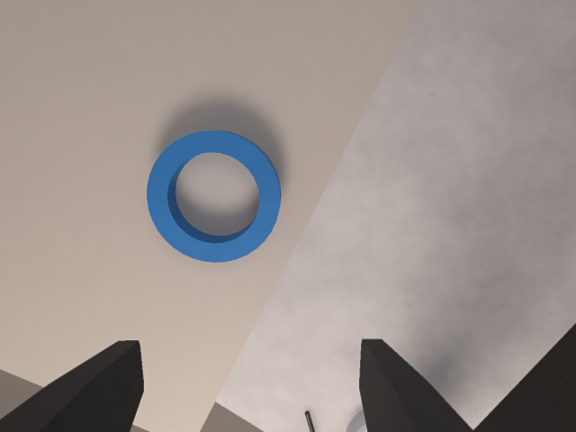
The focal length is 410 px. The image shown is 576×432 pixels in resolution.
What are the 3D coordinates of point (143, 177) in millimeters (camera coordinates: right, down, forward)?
(-126, -33, 356)

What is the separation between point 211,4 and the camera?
325mm

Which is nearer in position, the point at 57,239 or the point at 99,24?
the point at 99,24

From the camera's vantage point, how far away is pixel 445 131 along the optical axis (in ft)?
1.138

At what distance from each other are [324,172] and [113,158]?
0.183 m

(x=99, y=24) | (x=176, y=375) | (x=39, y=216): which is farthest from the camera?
(x=176, y=375)

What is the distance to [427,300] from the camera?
0.381 metres

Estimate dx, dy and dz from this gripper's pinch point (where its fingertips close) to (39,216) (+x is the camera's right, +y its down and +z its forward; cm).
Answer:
(-21.2, -4.7, 23.6)

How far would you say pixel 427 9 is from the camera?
0.326 metres

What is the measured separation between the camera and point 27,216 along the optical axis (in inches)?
14.39

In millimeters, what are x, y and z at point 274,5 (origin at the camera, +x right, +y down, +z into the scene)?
(-10, -168, 325)

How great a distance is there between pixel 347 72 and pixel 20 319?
0.378 meters

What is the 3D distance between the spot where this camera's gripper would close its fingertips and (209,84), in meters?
0.267

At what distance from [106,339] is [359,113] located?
0.315 meters

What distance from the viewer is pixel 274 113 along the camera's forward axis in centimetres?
34.3

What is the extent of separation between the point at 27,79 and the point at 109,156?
0.292 feet

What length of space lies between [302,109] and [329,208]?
0.089 m

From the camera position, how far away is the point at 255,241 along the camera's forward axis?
1.125 ft

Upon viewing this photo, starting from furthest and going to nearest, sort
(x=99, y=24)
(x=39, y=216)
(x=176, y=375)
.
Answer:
(x=176, y=375) → (x=39, y=216) → (x=99, y=24)

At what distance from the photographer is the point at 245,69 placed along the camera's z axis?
1.101ft

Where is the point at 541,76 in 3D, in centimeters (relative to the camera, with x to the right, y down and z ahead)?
(20.9, -11.6, 33.6)

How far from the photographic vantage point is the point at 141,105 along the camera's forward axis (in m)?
0.343

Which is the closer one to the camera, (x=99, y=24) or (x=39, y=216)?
(x=99, y=24)

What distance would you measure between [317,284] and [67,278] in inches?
9.12

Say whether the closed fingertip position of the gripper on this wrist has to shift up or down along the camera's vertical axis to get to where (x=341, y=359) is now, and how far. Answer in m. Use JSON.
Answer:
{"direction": "down", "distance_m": 0.092}

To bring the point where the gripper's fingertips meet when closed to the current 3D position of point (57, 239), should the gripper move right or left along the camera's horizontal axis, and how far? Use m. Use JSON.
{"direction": "left", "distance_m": 0.198}

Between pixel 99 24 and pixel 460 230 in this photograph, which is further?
pixel 460 230
